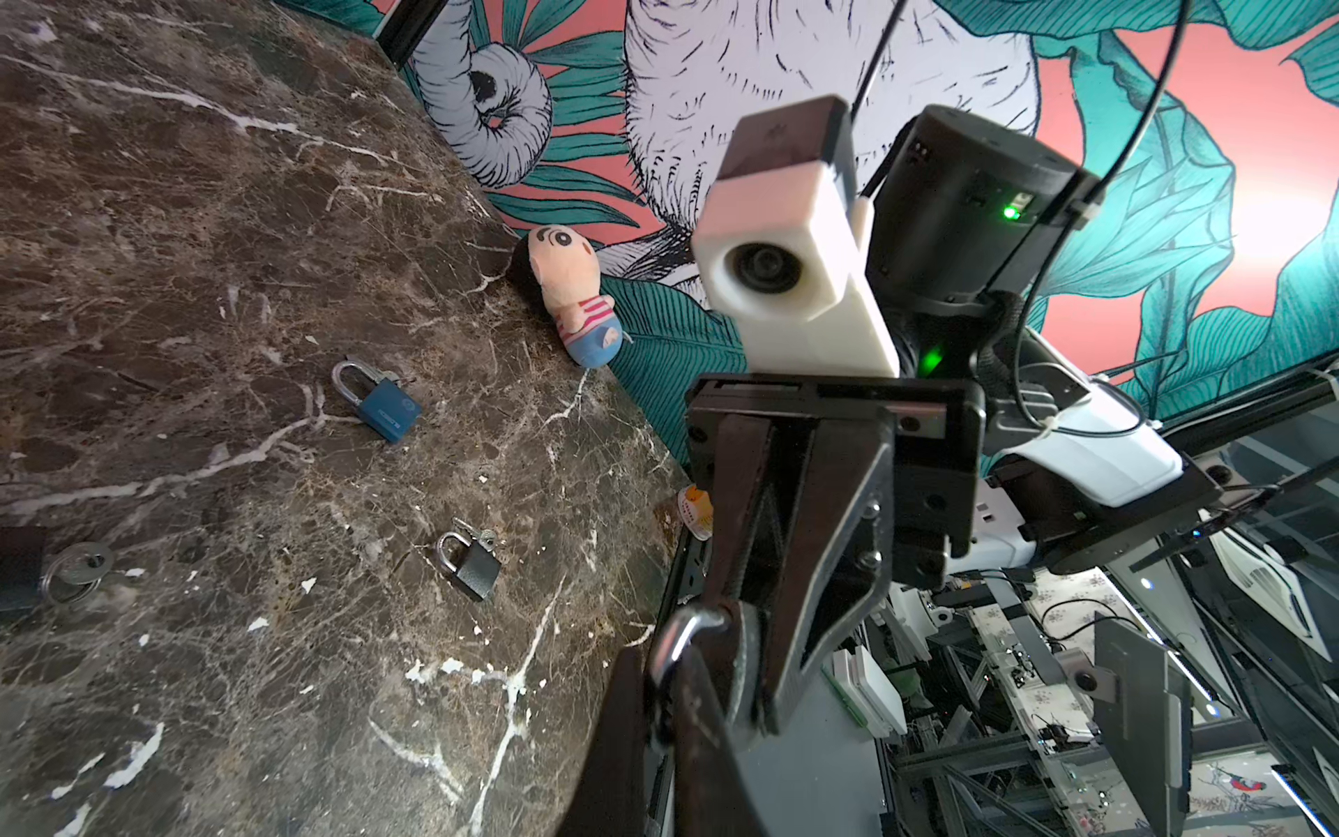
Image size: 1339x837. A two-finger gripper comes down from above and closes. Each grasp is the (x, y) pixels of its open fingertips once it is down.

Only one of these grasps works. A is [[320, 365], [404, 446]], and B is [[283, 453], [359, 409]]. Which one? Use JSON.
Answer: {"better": "A", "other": "finger_hits_object"}

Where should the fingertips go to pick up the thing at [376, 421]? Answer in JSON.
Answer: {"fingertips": [[341, 421], [399, 383]]}

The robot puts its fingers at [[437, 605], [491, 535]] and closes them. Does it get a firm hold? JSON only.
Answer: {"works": true}

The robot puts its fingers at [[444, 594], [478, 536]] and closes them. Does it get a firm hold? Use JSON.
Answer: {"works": true}

